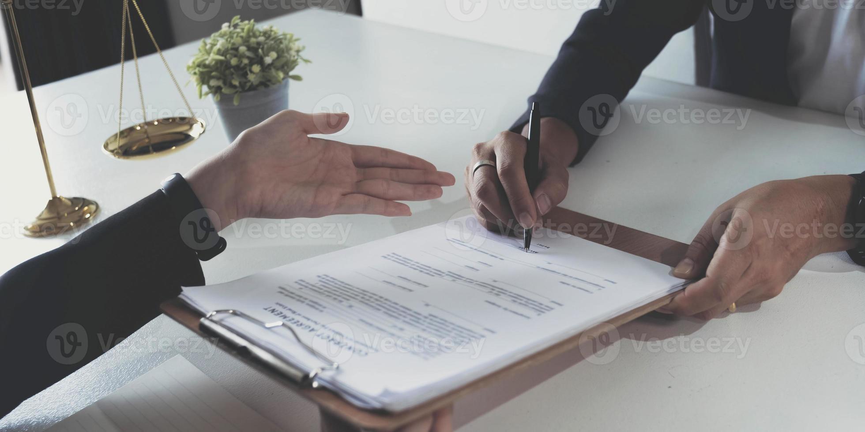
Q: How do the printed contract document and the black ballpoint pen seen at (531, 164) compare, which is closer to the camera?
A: The printed contract document
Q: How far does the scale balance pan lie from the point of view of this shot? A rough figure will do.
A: About 36 in
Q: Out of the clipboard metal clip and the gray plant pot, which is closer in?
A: The clipboard metal clip
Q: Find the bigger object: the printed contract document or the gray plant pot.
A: The printed contract document
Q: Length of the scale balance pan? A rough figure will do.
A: About 4 in
